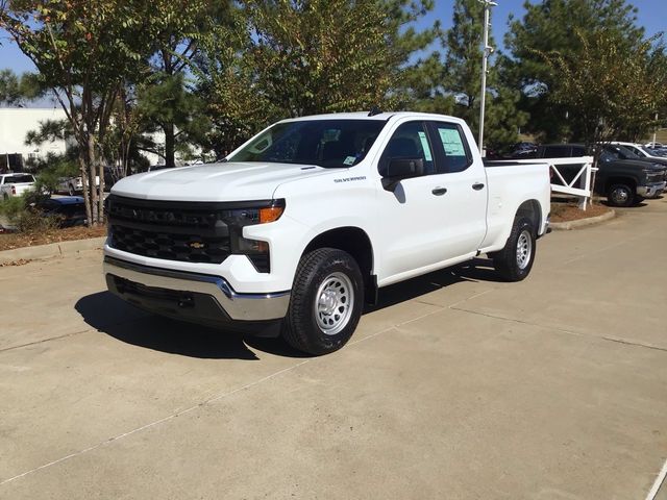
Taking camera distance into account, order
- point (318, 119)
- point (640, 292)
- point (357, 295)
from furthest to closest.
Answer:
point (640, 292) → point (318, 119) → point (357, 295)

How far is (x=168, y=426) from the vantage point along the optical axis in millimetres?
3660

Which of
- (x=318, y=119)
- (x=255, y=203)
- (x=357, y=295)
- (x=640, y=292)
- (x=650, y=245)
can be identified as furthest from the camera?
(x=650, y=245)

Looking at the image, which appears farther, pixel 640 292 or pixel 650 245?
pixel 650 245

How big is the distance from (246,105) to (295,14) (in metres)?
2.46

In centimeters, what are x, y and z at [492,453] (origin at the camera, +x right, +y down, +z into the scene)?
(89, 114, 339)

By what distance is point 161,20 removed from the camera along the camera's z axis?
9.64 m

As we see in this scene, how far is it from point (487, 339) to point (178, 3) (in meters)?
7.67

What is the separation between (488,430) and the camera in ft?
12.0

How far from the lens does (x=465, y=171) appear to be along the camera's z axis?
633 centimetres

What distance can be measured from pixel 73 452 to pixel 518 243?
5667 millimetres

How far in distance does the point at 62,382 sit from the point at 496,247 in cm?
486

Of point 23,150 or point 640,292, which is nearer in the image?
point 640,292

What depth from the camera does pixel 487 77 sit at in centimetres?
2377

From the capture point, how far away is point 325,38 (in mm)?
10664

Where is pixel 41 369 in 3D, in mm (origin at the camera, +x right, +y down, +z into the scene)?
(-2202, 899, 4551)

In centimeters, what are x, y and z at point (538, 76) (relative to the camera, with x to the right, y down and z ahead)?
(844, -715, 2489)

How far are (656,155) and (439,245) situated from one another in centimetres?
2140

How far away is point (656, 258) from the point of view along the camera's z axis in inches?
368

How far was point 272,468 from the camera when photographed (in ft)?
10.6

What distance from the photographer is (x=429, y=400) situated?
4.06 m

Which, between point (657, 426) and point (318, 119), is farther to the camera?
point (318, 119)

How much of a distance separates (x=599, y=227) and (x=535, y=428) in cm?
1067
